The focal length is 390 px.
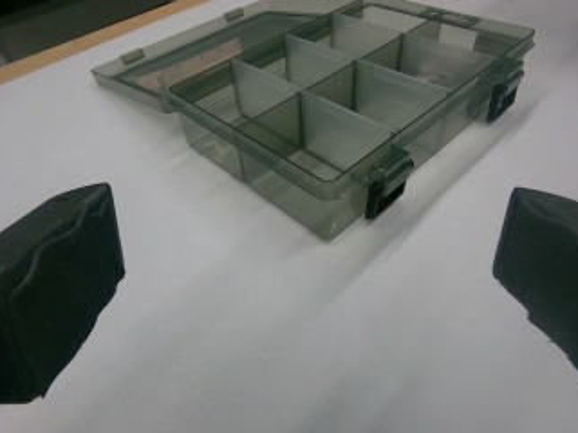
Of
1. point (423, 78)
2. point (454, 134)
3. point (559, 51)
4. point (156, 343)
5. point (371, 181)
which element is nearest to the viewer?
point (156, 343)

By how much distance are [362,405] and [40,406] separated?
0.402 feet

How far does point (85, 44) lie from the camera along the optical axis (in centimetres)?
41.0

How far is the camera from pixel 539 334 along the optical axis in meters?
0.157

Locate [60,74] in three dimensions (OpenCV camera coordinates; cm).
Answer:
(-21.4, -13.3, 36.1)

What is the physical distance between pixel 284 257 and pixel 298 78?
0.148 meters

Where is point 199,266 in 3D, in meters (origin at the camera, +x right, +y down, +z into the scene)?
(-0.044, 0.024, 0.192)

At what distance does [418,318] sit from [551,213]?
0.338 ft

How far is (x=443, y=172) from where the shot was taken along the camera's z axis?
0.227 metres

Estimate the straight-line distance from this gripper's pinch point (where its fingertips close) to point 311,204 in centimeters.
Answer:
8.1

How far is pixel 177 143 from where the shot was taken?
0.875 feet

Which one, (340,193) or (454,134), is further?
(454,134)

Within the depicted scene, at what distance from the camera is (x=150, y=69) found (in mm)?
338

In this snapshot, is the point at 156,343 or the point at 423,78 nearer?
the point at 156,343

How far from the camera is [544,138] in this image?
9.54 inches

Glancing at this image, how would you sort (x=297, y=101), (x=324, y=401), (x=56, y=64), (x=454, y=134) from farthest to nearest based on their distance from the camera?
(x=56, y=64) > (x=454, y=134) > (x=297, y=101) > (x=324, y=401)

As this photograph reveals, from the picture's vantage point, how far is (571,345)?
0.070 m

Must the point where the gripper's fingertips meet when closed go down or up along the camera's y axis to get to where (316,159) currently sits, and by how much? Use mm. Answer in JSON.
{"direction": "up", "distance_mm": 30}

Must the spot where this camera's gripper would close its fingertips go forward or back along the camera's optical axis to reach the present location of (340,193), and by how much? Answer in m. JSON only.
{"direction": "forward", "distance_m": 0.066}

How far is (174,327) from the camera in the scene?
169mm

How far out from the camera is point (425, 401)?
0.464 feet

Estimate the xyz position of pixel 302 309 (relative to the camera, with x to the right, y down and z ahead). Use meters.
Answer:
(0.006, 0.040, 0.171)

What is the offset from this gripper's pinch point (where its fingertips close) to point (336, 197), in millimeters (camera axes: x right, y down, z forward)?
(19, -4, 65)

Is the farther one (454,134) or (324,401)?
(454,134)

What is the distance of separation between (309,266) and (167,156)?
131mm

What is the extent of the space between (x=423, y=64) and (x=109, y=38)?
0.334m

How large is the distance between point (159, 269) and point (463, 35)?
0.254 m
